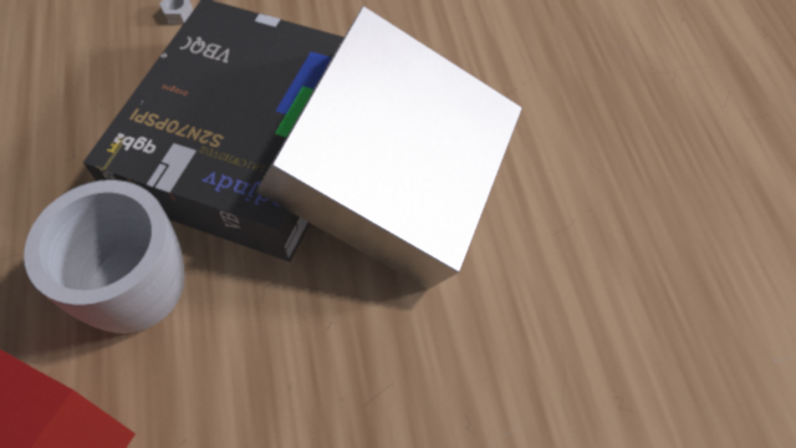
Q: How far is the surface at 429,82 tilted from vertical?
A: 64 deg
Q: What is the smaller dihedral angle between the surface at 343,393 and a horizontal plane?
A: 0 deg
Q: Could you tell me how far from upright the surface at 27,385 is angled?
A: 90 deg
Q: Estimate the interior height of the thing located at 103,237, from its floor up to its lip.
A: 0.03 m
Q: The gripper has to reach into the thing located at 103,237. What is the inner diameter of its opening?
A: 0.04 m
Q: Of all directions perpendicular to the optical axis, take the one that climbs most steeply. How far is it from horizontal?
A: 30 deg
